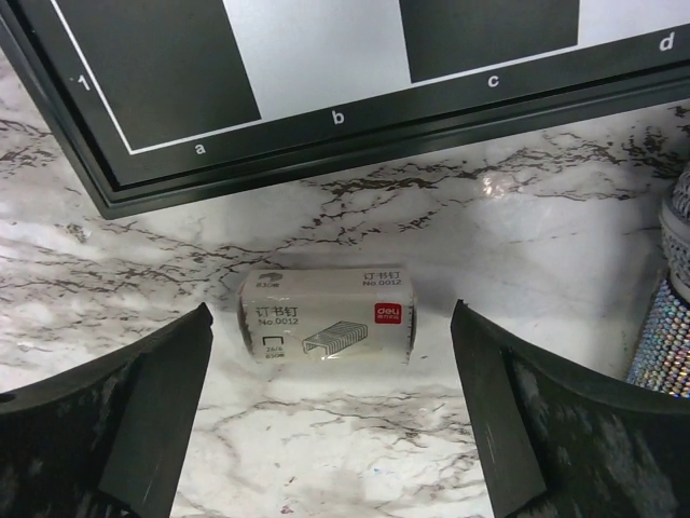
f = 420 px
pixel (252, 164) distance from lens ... 105 mm
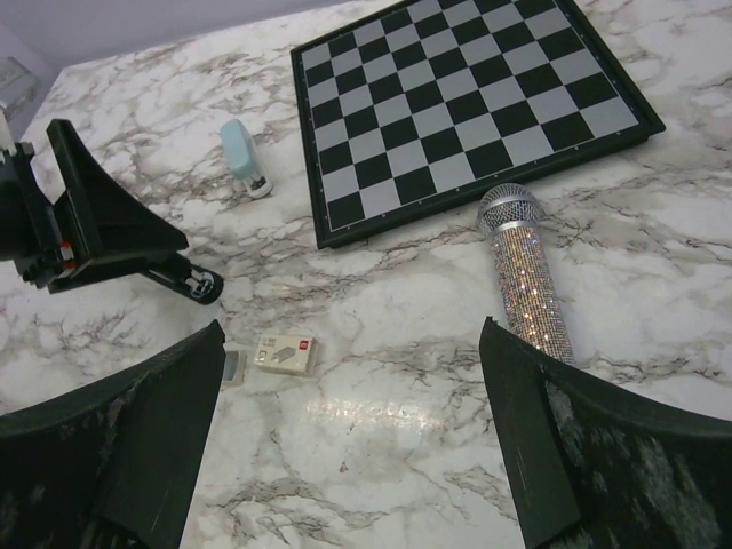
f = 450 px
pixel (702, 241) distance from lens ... 340 mm
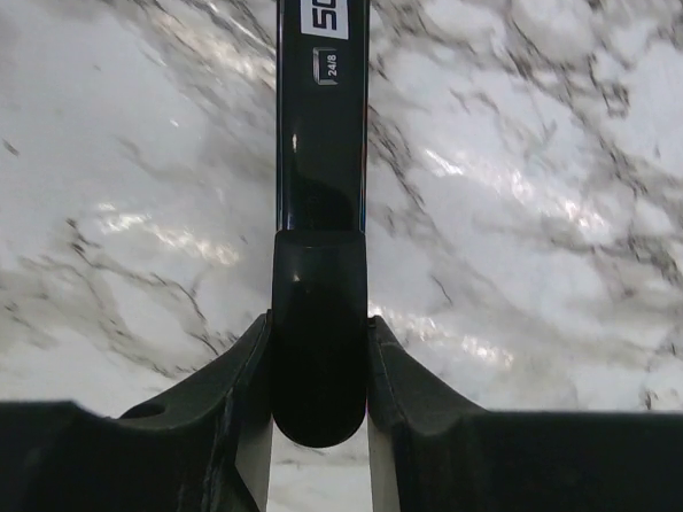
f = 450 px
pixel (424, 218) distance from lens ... 186 mm
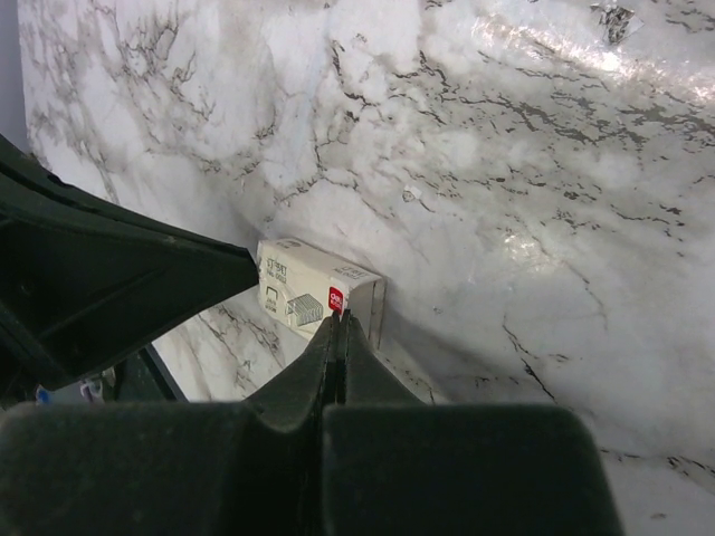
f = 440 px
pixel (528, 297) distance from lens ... 120 mm
